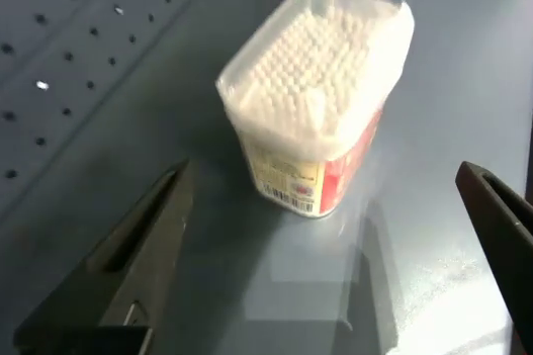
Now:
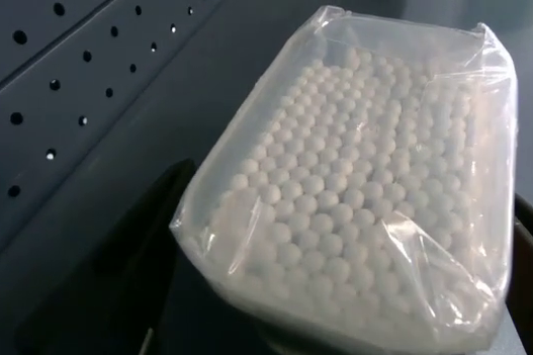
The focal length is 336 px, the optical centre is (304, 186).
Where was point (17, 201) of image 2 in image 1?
[94, 92]
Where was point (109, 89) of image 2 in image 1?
[153, 15]
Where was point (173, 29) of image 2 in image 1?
out of view
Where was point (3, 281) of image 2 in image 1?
[88, 145]
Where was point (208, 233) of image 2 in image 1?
[237, 94]
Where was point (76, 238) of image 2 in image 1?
[133, 122]
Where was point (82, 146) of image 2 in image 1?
[134, 58]
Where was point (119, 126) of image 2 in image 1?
[160, 46]
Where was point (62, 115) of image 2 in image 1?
[122, 33]
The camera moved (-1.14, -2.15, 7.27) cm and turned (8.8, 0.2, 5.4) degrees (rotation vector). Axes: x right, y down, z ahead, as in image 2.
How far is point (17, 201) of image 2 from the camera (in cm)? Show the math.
Match in image 1: (94, 92)
Lens distortion: small
Without the rotation = (94, 92) rotated by (-8.8, -0.2, -5.4) degrees = (92, 165)
Parallax in x = 92 - 17 = 75 px
Pixels from centre = 92 - 304 = -212 px
Depth = (focal length * move right - pixels from centre * move ahead) / parallax = (336 * (-1.14) - (-212) * 7.27) / 75 = (-383.04 - (-1541.24)) / 75 = 1158.2 / 75 = 15.4 cm
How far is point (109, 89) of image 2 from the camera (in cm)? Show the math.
Match in image 1: (153, 15)
Lens distortion: small
Without the rotation = (153, 15) rotated by (-8.8, -0.2, -5.4) degrees = (148, 89)
Parallax in x = 148 - 109 = 39 px
Pixels from centre = 148 - 304 = -156 px
Depth = (focal length * move right - pixels from centre * move ahead) / parallax = (336 * (-1.14) - (-156) * 7.27) / 39 = (-383.04 - (-1134.12)) / 39 = 751.08 / 39 = 19.3 cm
